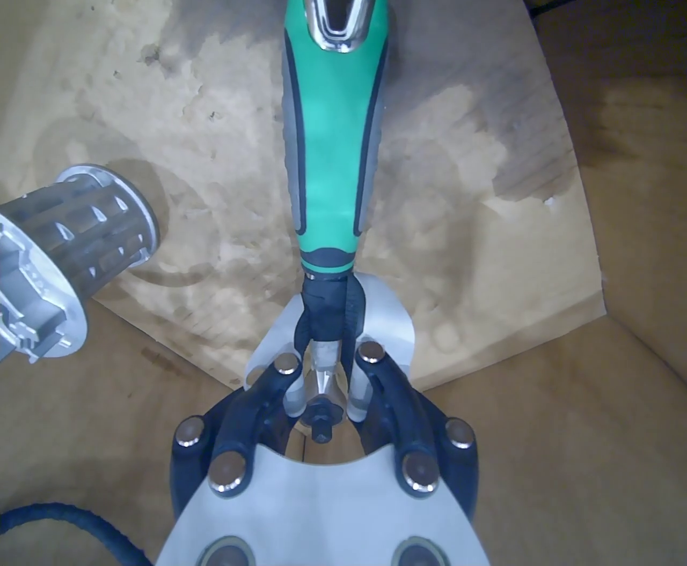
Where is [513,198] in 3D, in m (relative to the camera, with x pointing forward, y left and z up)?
(0.101, -0.073, 0.032)

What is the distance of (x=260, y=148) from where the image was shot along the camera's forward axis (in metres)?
0.093

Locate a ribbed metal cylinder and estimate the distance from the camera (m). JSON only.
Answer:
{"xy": [75, 230], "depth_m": 0.076}

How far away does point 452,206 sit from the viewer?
104mm

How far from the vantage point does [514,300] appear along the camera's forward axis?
129mm

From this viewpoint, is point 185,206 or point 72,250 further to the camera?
point 185,206

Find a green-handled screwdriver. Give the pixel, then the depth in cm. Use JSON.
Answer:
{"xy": [329, 151], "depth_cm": 6.6}

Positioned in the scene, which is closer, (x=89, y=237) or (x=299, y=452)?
(x=89, y=237)

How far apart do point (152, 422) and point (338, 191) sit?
0.486 ft

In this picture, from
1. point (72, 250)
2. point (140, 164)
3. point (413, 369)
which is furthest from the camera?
point (413, 369)

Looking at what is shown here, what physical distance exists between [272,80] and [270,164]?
27mm

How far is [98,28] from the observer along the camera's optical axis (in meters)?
0.072

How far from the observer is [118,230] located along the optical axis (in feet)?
0.300

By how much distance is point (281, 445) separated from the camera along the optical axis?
79 millimetres

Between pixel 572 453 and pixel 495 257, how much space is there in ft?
0.306

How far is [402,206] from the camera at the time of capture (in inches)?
4.10

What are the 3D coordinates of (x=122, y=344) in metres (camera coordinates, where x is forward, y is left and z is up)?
(0.136, 0.114, -0.037)

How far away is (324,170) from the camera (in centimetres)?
6.9
